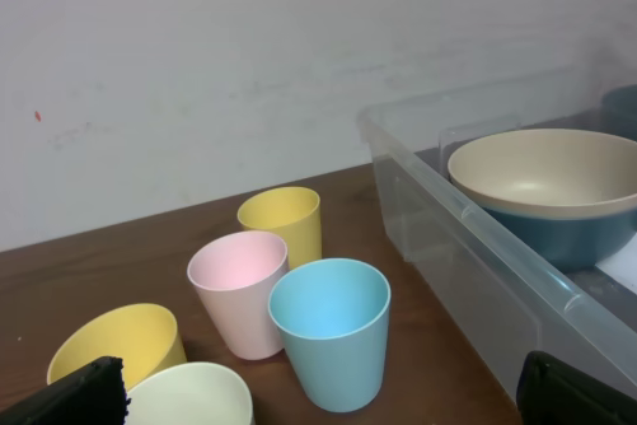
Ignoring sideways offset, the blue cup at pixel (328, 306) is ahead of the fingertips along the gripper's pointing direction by 17.3 centimetres.
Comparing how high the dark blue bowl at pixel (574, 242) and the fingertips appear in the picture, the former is higher.
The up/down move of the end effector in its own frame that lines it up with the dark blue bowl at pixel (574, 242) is 7.8 centimetres down.
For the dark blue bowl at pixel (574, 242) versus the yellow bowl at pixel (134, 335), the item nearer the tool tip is the yellow bowl.
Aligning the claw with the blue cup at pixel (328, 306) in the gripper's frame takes 1.2 centimetres to the right and 10.8 centimetres down.
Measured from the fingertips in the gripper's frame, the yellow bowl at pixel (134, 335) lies 12.2 centimetres to the left, 11.6 centimetres down and 14.9 centimetres forward.
